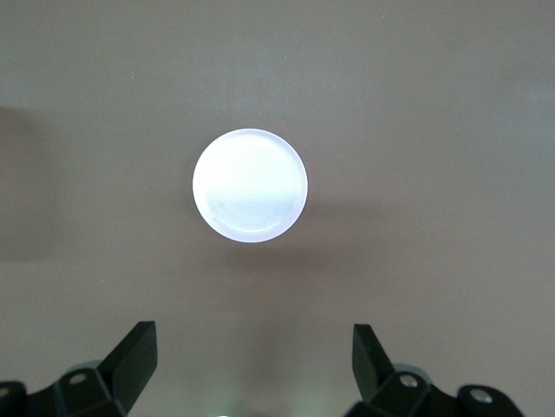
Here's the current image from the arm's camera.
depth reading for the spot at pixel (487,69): 52.9 centimeters
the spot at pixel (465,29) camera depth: 51.7 centimeters
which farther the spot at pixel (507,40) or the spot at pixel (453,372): the spot at pixel (453,372)
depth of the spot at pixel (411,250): 58.5 centimeters
